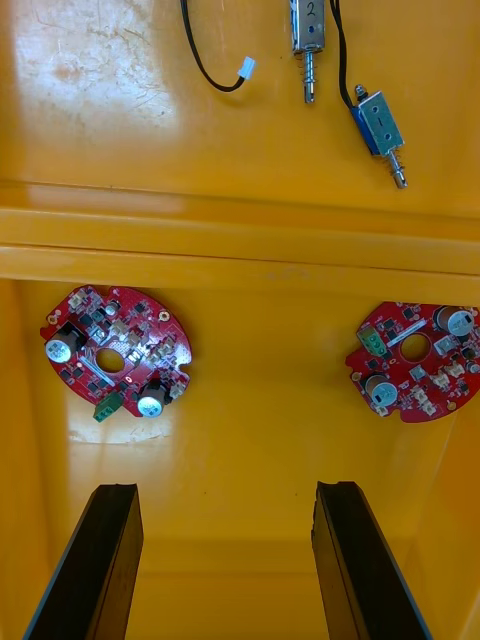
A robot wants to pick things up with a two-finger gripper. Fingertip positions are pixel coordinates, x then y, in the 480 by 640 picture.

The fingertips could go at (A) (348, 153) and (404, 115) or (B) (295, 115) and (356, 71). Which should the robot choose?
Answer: A

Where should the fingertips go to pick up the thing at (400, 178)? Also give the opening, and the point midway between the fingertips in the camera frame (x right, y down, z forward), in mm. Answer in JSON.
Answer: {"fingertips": [[348, 159], [409, 120]], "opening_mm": 37, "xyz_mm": [81, -93, 213]}

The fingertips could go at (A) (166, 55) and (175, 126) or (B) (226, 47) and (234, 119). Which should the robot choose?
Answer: B

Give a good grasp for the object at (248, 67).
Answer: [[228, 118], [232, 44]]

